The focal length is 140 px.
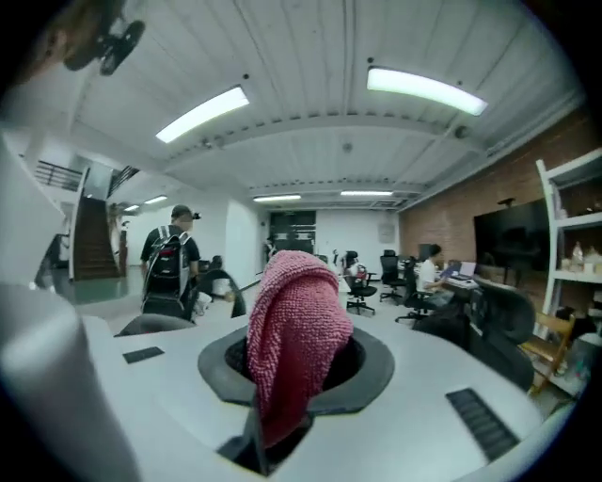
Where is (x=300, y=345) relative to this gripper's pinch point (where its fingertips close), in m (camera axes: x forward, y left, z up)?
(-0.036, -0.008, -0.008)

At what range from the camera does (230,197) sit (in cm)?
328.9

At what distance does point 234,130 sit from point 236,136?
108 millimetres

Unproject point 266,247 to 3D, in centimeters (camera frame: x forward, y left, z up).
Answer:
(493.5, 113.1, -31.4)

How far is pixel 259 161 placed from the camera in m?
2.593

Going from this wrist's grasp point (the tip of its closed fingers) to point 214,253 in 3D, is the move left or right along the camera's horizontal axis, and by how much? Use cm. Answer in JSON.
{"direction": "left", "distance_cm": 200.6}

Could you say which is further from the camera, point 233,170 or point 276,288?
point 233,170

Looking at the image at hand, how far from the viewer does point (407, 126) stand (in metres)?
1.269

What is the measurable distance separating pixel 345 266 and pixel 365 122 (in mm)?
2380

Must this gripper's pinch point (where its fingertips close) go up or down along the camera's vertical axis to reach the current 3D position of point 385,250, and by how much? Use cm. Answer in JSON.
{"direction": "down", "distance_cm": 27.5}

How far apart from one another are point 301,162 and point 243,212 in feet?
7.058

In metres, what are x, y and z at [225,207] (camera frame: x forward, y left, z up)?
(3.178, 1.770, 0.738)

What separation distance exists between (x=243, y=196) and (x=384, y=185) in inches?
151.12

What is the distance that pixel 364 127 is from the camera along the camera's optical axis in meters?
1.412

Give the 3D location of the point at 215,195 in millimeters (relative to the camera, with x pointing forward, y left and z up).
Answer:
(3243, 2101, 1087)

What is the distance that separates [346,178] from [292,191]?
145.4 centimetres

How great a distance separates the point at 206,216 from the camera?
3.243 m

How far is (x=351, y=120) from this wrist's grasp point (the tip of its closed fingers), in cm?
212.1

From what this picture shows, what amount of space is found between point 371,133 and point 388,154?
72.1cm

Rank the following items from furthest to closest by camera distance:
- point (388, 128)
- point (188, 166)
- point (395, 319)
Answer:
point (188, 166), point (395, 319), point (388, 128)

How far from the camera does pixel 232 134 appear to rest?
1.753 m

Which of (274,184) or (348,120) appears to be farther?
(274,184)

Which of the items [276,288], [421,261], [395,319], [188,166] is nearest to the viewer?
[276,288]

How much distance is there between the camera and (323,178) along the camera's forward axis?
10.974ft

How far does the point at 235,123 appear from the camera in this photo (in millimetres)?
1571

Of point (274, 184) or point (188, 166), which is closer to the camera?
point (188, 166)

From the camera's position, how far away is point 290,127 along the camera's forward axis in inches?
62.11
